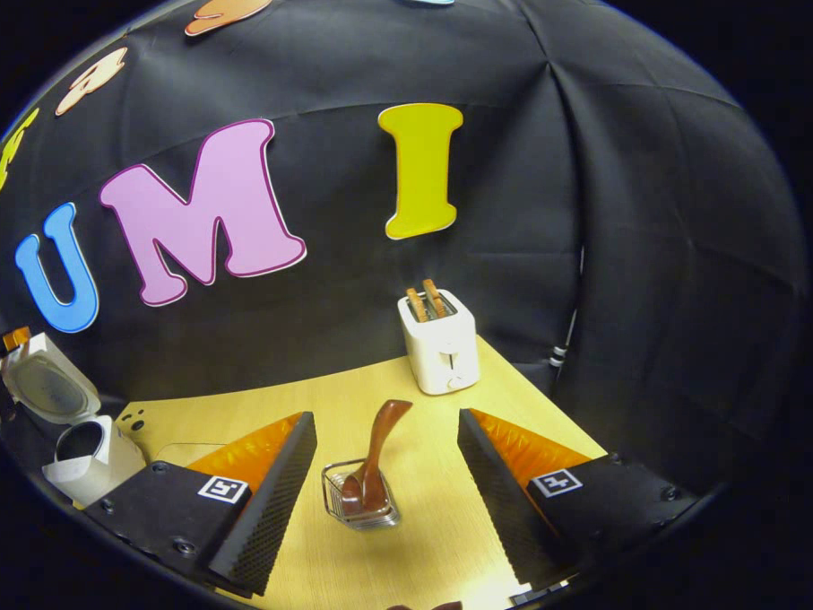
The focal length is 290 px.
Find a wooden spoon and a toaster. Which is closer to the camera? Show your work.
Wooden spoon: at (374, 457), depth ~ 29.8 cm
Toaster: at (439, 342), depth ~ 48.0 cm
Depths: 29.8 < 48.0
Answer: wooden spoon
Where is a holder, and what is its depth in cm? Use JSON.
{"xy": [360, 497], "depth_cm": 26.7}
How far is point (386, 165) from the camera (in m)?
0.471
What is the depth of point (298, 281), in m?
0.545
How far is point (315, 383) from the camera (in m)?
0.666
